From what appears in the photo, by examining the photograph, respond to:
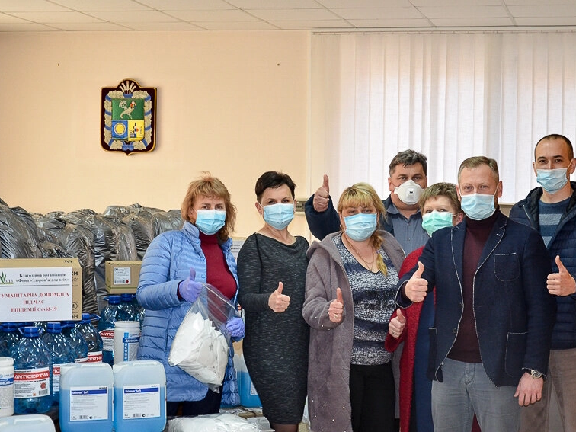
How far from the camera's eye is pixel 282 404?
9.27 ft

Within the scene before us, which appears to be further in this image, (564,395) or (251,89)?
(251,89)

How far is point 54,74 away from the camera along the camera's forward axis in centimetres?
700

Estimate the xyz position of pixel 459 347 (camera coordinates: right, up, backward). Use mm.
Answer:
(606, -464, -2611)

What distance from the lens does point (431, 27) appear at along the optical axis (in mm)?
6098

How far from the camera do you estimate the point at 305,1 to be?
5397mm

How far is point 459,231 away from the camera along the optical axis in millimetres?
2724

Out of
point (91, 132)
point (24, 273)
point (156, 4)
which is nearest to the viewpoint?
point (24, 273)

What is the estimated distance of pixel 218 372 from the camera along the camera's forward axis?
104 inches

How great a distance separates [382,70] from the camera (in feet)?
20.7

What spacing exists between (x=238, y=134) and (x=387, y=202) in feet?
11.1

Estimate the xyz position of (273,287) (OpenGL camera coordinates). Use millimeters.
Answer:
(-57, -277, -2863)

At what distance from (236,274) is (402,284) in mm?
676

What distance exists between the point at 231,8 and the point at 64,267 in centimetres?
360

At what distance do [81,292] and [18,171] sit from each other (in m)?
4.93

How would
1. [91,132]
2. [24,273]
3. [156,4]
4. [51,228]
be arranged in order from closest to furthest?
1. [24,273]
2. [51,228]
3. [156,4]
4. [91,132]

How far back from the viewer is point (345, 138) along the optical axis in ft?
21.0

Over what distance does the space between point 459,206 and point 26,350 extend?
179 centimetres

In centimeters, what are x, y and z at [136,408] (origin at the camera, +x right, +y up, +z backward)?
(-49, -62, -239)

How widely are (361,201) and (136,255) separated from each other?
4.04 ft

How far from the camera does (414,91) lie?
627 centimetres

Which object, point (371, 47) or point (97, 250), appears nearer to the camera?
point (97, 250)

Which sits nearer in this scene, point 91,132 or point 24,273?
point 24,273
